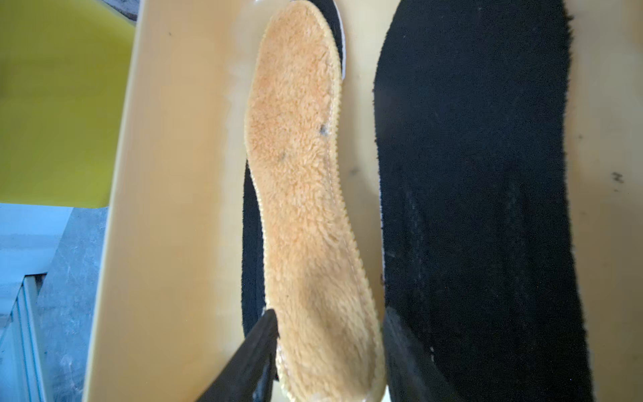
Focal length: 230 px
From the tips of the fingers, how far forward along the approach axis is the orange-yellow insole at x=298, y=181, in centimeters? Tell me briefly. I'd say 5.1 cm.
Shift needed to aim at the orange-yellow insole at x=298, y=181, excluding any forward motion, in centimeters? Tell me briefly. Move 1.6 cm to the left and 3.9 cm up.
